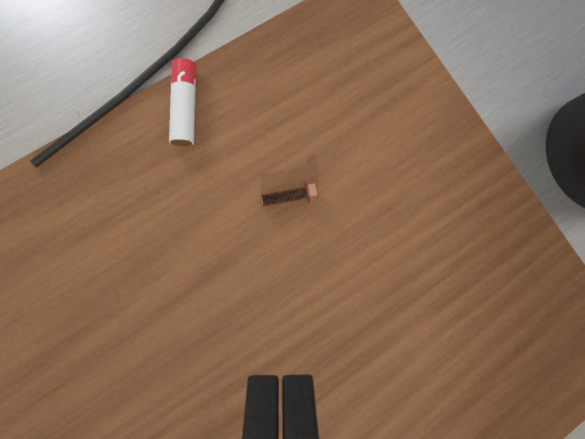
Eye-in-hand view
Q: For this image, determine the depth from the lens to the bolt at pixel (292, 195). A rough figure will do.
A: Roughly 262mm
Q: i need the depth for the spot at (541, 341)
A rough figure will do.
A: Roughly 276mm
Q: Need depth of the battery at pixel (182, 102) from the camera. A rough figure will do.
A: Roughly 257mm
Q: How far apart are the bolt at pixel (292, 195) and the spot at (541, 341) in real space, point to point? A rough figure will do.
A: Roughly 181mm
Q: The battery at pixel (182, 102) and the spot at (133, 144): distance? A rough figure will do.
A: Roughly 39mm
